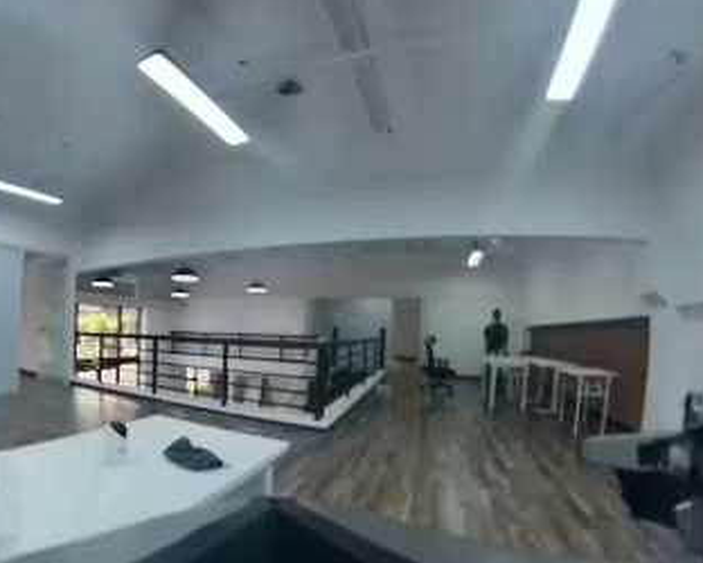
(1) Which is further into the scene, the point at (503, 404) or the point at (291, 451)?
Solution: point at (503, 404)
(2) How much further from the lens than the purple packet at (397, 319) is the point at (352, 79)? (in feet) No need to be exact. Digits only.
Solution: Not in this picture
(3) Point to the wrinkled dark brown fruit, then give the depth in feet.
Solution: Can't see any wrinkled dark brown fruit
